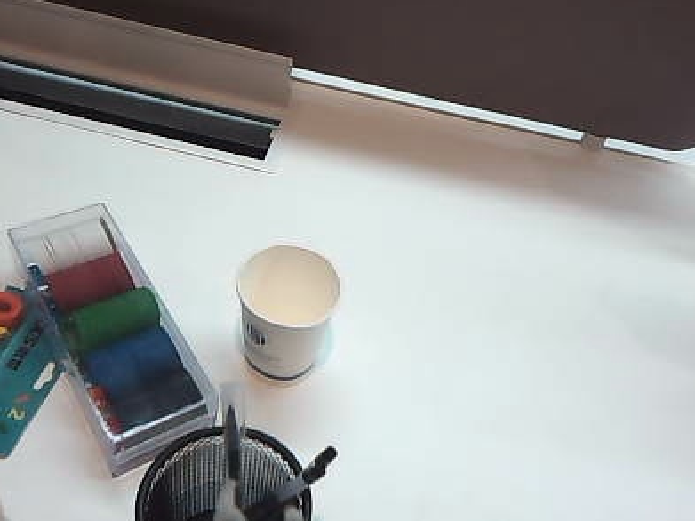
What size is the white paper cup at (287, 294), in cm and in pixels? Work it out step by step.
Physical size ~ 9.6 cm
Edge pixels: (287, 246), (287, 379)
Apparent size = 379 - 246 = 133 px
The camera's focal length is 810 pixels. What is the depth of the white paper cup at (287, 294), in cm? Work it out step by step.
Distance = focal length * physical size / apparent size = 810 * 9.6 / 133 = 58.5 cm
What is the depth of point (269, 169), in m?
0.761
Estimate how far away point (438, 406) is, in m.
0.597
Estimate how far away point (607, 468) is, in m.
0.578
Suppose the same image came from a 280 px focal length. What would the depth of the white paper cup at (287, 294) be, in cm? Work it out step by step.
Distance = focal length * physical size / apparent size = 280 * 9.6 / 133 = 20.2 cm
